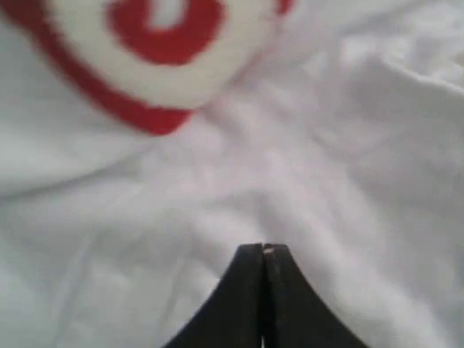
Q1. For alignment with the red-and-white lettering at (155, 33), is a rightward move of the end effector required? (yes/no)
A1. no

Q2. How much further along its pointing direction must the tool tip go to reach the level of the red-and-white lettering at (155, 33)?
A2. approximately 86 mm

